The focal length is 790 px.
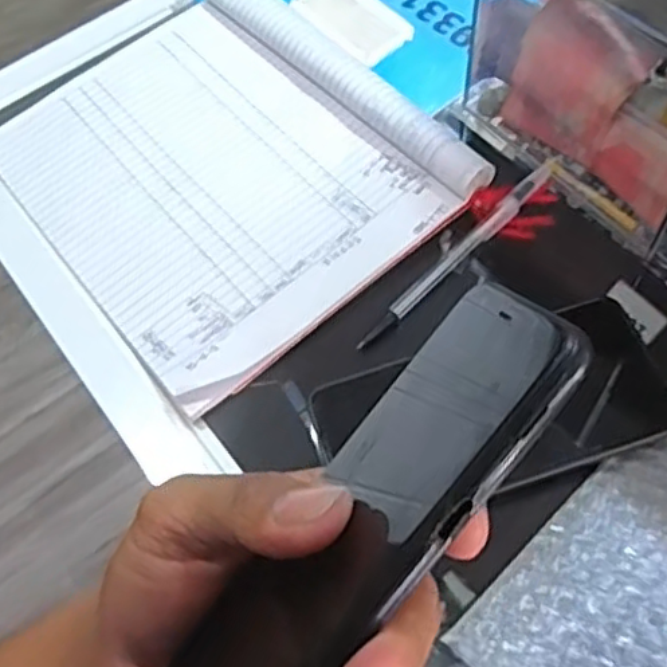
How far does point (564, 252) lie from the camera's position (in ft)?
1.657

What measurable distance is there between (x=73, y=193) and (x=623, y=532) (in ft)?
1.168

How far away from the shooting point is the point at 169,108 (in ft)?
1.645

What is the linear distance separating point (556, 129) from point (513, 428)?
315 millimetres

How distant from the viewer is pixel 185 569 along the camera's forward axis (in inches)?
9.25

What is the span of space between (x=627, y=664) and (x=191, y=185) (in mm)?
335

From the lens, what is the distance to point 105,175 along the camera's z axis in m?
0.481

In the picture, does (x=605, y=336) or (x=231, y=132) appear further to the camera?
(x=231, y=132)

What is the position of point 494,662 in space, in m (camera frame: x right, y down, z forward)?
(0.067, 0.135, 0.342)

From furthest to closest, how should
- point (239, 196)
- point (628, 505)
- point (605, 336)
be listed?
point (239, 196), point (605, 336), point (628, 505)

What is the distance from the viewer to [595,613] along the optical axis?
35.1 cm

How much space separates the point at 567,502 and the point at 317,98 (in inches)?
11.14

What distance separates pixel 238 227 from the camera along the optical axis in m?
0.461

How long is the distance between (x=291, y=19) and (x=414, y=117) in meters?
0.112

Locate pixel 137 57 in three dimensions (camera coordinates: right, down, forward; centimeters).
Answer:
(-13.3, -18.7, 52.5)

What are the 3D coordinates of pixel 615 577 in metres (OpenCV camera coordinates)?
(0.124, 0.106, 0.358)

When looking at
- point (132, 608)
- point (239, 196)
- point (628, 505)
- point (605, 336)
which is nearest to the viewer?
point (132, 608)

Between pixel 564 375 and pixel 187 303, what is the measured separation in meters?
0.304

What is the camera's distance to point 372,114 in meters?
0.467

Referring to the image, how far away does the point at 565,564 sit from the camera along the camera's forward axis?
363 millimetres

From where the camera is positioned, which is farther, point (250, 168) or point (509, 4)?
point (250, 168)

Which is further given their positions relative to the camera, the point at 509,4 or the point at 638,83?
the point at 509,4

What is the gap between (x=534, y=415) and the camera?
167mm
